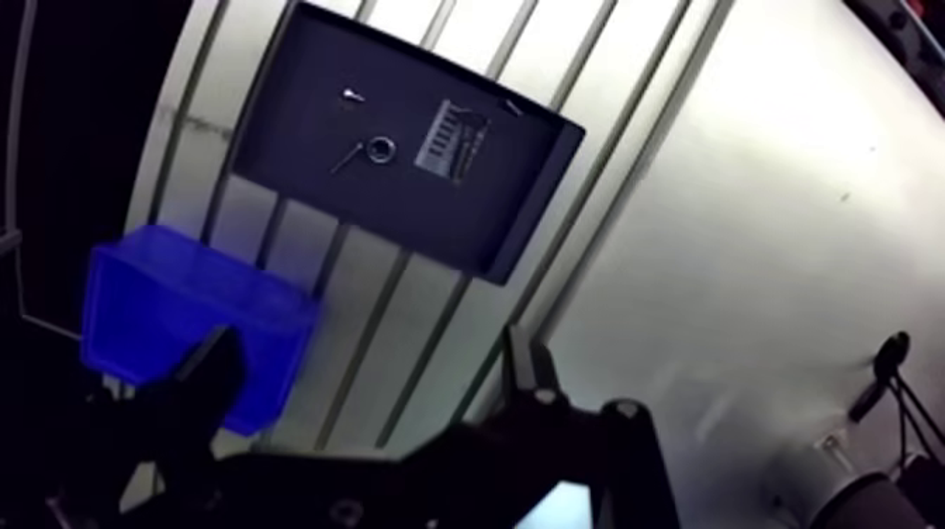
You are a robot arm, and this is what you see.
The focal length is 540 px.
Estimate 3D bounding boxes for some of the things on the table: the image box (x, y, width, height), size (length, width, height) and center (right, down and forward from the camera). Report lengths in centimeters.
- dark gray tray: [233, 4, 351, 280]; [21.3, 13.1, 2.1]; [-5.0, -8.1, 35.7] cm

